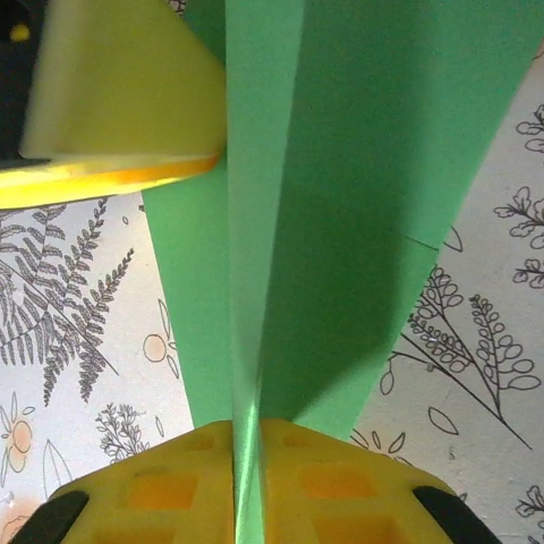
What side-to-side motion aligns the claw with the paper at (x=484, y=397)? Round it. right: 0.05 meters
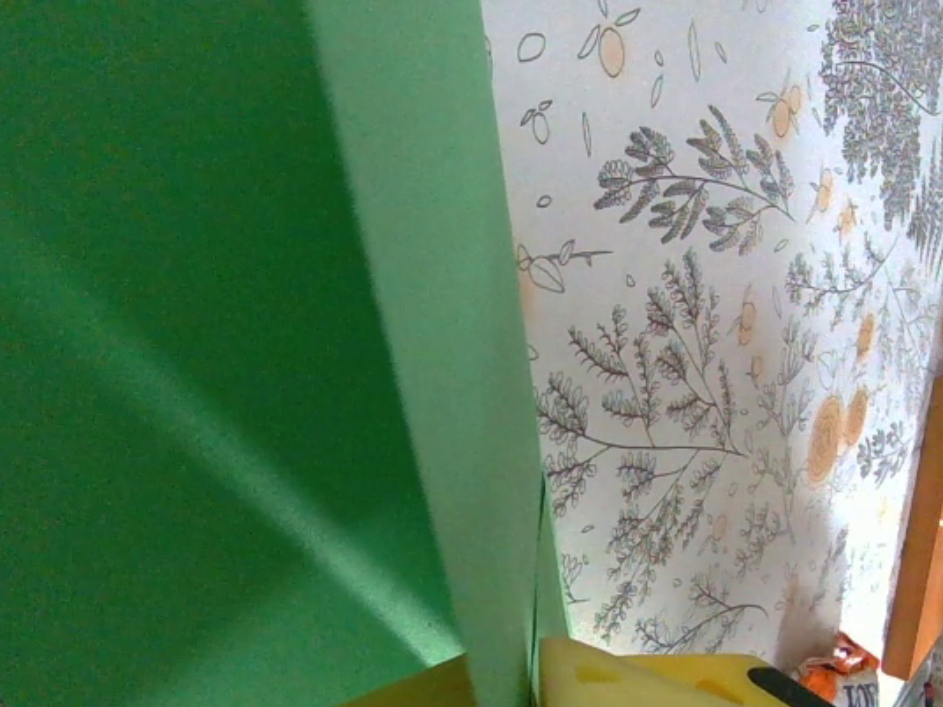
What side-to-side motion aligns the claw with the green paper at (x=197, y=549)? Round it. left: 0.04 meters
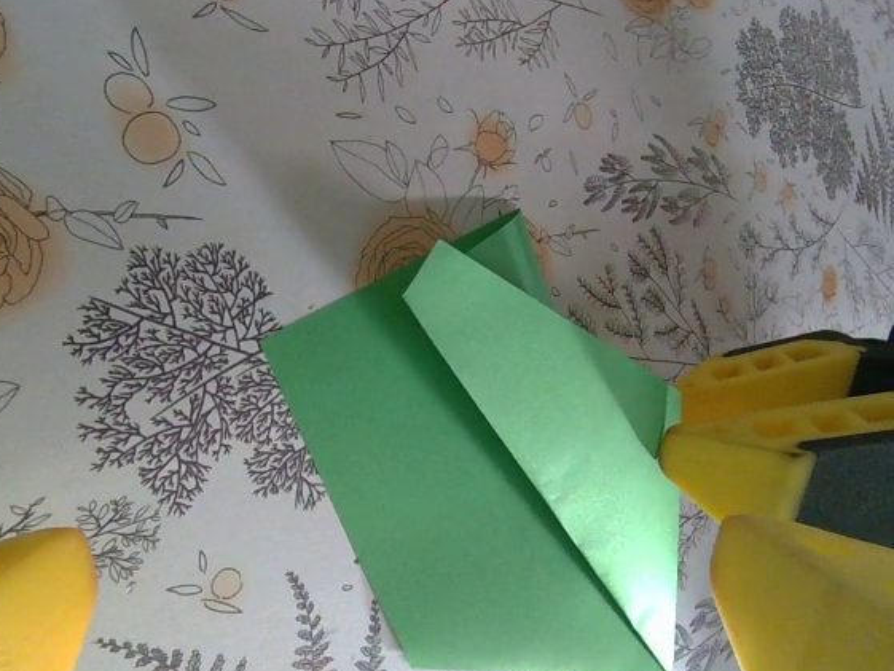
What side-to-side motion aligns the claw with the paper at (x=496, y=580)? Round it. right: 0.03 meters
